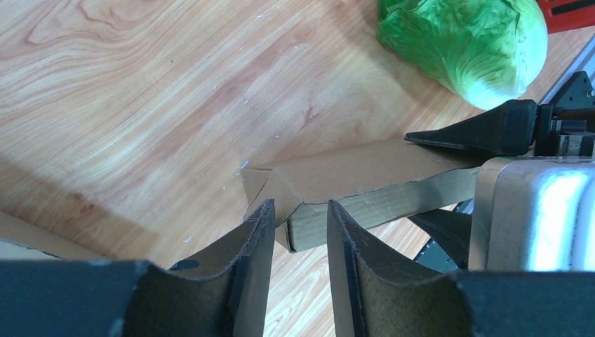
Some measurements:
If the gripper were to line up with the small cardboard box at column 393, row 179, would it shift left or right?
I'm going with right.

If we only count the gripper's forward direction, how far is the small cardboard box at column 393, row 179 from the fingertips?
Approximately 17 millimeters.

